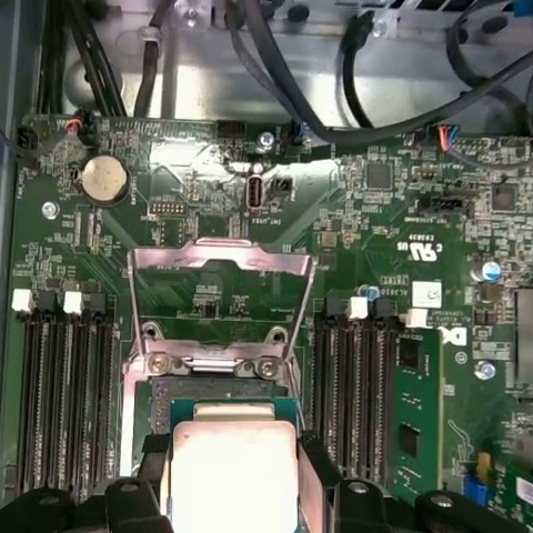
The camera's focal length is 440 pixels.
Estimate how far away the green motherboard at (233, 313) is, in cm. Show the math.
Actual size ≈ 21.8 cm
Opposite edges: (14, 310), (518, 318)
Size in pixels = √((518 - 14)² + (318 - 310)²) = 504 px
Distance from the camera = focal length · actual size / size in pixels = 440 · 21.8 / 504 = 19.0 cm
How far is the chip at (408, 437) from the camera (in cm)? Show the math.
Actual size ≈ 1.1 cm
Opposite edges: (408, 425), (408, 453)
Size in pixels = 453 - 425 = 28 px
Distance from the camera = focal length · actual size / size in pixels = 440 · 1.1 / 28 = 17.3 cm
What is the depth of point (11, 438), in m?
0.185
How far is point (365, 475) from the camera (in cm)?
18.5
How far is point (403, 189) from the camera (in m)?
0.199
